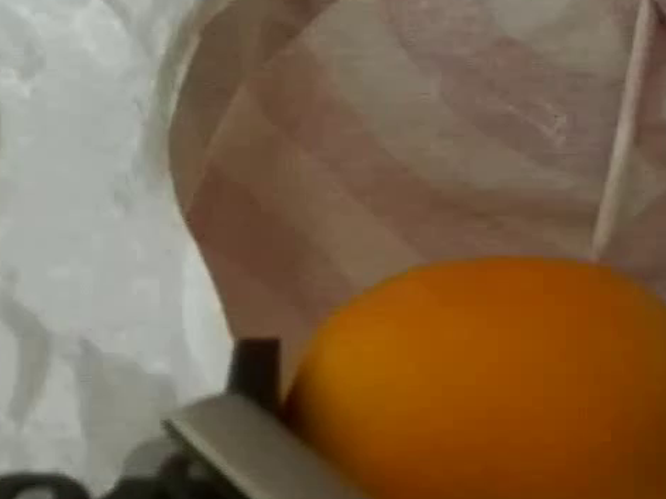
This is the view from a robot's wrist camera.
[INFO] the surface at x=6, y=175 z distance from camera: 0.162 metres.
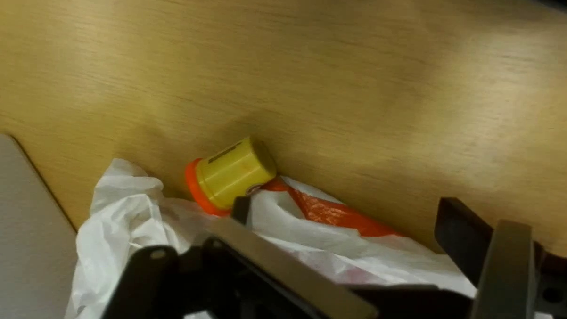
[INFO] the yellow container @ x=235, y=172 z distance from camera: 0.256 metres.
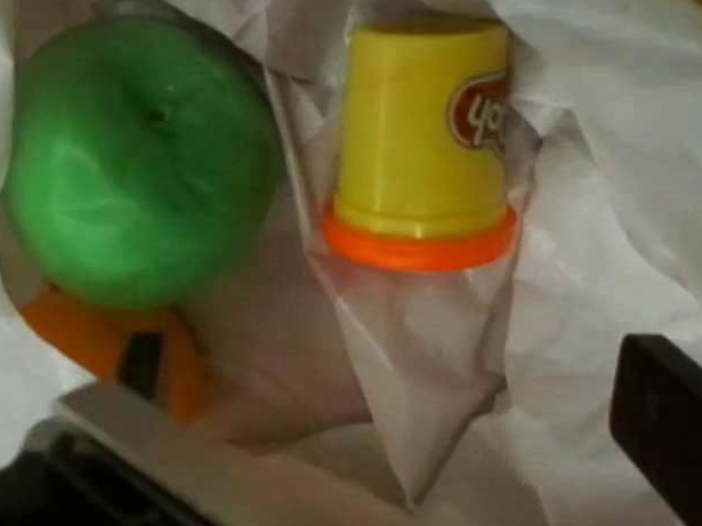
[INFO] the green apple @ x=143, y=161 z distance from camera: 0.190 metres.
